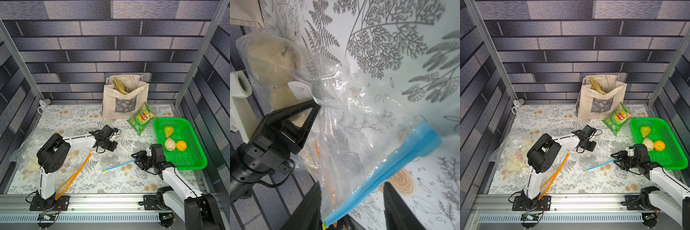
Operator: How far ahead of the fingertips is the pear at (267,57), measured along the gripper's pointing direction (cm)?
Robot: 16.0
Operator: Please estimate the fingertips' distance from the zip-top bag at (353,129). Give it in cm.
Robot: 8.3
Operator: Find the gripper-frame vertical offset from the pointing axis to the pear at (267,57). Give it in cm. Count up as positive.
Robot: +7.4
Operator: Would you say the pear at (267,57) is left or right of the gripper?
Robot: left
